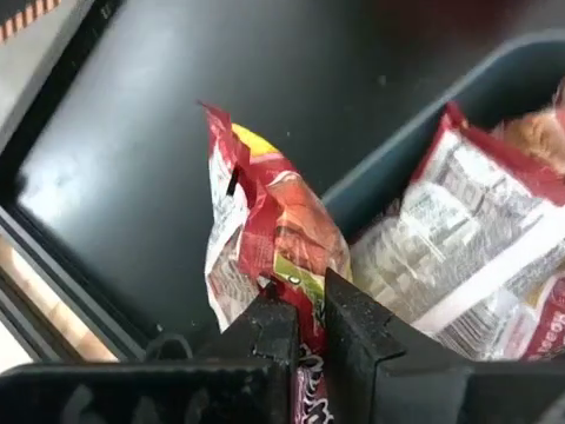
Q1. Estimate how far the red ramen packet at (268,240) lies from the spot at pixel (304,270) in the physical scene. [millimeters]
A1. 12 mm

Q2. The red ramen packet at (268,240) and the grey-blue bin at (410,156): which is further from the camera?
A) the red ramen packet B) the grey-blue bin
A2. B) the grey-blue bin

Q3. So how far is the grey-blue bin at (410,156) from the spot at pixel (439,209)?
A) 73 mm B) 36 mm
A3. B) 36 mm

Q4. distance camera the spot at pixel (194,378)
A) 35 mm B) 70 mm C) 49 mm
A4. A) 35 mm

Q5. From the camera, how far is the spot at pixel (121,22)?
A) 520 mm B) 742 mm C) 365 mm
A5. C) 365 mm

